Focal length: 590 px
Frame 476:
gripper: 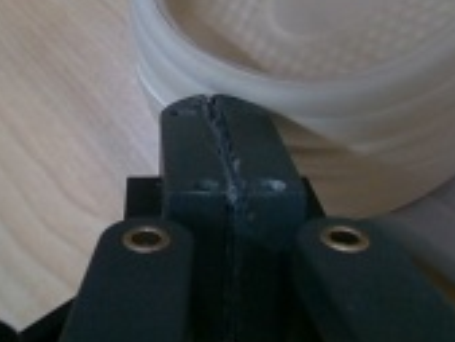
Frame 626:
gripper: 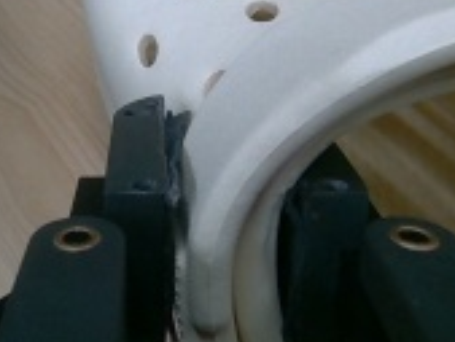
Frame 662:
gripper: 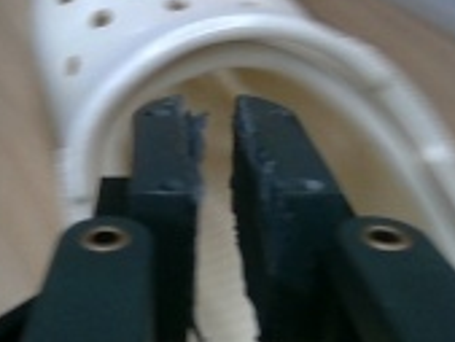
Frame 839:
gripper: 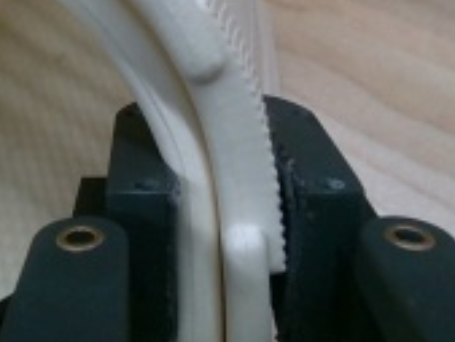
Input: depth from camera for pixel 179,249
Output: 3.2 inches
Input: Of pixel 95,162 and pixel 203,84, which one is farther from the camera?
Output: pixel 95,162
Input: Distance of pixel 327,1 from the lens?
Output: 7.5 inches
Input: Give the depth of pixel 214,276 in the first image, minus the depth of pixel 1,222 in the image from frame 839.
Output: -3.4 inches
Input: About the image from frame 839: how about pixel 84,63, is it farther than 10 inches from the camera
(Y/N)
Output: N
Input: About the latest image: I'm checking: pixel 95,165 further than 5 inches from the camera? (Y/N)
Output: Y
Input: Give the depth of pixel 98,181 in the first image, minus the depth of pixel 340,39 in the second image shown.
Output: 3.5 inches
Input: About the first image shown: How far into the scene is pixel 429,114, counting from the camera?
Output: 4.5 inches
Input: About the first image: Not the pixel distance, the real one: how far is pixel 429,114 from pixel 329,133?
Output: 1.2 inches
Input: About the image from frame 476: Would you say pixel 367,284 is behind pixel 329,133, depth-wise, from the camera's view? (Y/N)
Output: N
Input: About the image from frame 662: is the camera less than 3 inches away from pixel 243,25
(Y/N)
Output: N
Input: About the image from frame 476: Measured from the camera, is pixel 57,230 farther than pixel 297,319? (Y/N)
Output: Y
